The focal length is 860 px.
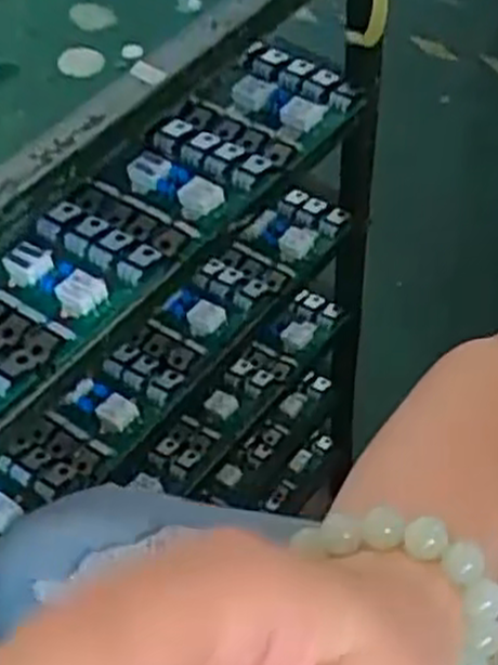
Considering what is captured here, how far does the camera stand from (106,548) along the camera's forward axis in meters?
0.476

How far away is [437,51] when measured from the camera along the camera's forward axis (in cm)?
184.2

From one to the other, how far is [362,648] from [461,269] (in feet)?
5.056

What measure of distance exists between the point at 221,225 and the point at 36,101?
13.4 centimetres

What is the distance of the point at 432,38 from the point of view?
184.2cm

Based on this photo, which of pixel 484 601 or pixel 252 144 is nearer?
pixel 484 601

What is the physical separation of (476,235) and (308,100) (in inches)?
40.63

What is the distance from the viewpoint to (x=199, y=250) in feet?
1.854

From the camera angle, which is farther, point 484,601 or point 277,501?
point 277,501

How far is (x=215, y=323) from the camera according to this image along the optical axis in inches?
26.45

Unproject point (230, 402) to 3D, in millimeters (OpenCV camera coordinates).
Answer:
(-15, 63, 761)

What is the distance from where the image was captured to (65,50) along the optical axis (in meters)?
0.506

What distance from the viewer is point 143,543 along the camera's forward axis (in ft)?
1.567

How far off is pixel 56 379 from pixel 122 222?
11.9 cm

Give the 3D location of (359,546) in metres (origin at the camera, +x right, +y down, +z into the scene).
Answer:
(0.030, 0.058, 0.226)

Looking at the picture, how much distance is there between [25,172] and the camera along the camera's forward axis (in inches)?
17.03

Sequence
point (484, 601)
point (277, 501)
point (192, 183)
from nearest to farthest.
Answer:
1. point (484, 601)
2. point (192, 183)
3. point (277, 501)

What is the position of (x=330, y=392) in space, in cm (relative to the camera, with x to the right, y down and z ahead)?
(8.9, 6.6, 92.1)

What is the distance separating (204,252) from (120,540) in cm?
19.3

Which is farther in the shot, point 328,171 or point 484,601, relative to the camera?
point 328,171

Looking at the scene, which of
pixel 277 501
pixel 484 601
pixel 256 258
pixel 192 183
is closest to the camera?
pixel 484 601

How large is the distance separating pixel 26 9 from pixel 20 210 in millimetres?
162

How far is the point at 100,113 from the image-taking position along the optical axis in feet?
1.505
